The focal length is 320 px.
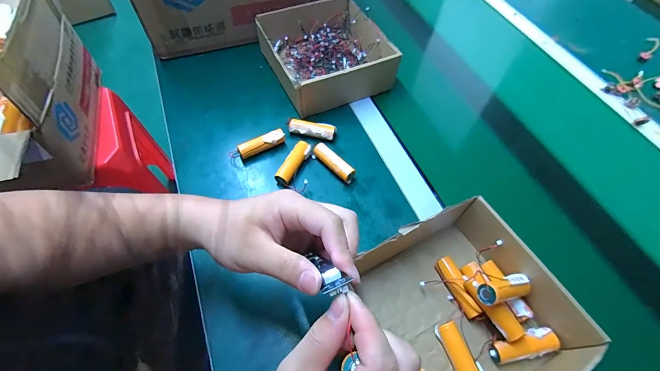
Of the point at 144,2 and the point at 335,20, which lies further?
the point at 335,20

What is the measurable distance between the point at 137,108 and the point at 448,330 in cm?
201.4

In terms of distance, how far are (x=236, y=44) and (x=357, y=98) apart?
0.887 feet

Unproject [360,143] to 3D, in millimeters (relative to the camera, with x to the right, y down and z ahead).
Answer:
(48, -67, 505)

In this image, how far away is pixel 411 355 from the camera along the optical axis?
0.649 ft

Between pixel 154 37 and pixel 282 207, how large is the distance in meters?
0.490

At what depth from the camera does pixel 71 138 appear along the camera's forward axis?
0.630 m

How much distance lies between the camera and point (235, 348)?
13.88 inches

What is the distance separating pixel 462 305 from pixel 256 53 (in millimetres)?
545

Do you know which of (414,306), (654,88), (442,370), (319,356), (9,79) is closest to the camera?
(319,356)

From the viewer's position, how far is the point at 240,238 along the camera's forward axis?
0.248 m

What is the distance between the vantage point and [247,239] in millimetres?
246

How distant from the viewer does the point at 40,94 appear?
54.7 cm

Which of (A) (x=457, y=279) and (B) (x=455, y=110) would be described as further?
(B) (x=455, y=110)

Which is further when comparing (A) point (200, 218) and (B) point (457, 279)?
(B) point (457, 279)

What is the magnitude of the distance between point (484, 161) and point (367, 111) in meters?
0.542

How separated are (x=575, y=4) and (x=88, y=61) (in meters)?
1.201

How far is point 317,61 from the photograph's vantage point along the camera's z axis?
0.575m

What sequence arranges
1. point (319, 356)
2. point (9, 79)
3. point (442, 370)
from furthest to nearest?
1. point (9, 79)
2. point (442, 370)
3. point (319, 356)

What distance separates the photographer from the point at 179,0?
51.7 cm

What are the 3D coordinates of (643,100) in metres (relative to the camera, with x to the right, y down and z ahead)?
(0.577, -0.156, 0.585)

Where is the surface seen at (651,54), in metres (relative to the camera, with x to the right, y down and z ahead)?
(0.669, -0.272, 0.659)

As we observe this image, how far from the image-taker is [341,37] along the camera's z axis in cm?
61.4
